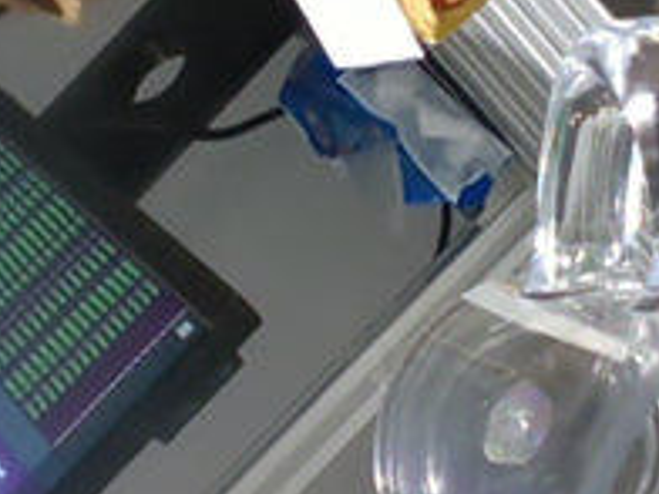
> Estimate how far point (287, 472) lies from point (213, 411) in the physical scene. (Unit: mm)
67
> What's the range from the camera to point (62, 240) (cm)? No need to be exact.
67
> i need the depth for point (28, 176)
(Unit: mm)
701
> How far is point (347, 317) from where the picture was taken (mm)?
852
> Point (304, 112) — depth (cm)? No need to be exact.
86
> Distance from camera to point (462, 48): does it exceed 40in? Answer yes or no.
No.
